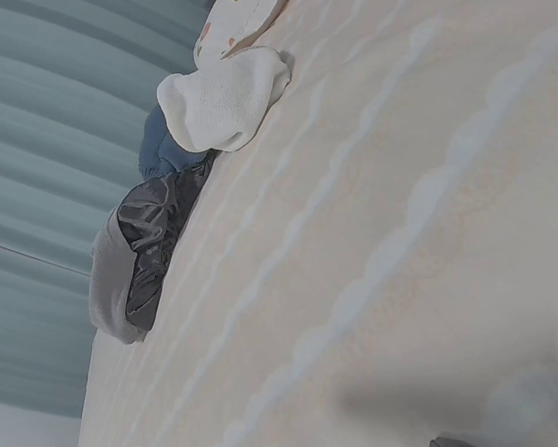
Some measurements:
Input: What's the camera depth reading for the point at (528, 130), in m?
Output: 0.092
Input: Quick one: depth of the point at (360, 336), in m?
Output: 0.120
Input: Q: distance between the point at (462, 283) and the point at (372, 144), in m?
Output: 0.095
Input: Depth reading at the point at (462, 283), in m?
Output: 0.094
Input: Farther one, the point at (341, 416) or the point at (372, 144)?
Output: point at (372, 144)
Input: Next, the distance between the point at (341, 416) and the point at (528, 130). Measure in m.
Output: 0.133
Input: Camera distance of the point at (32, 204), in m?
Output: 1.389
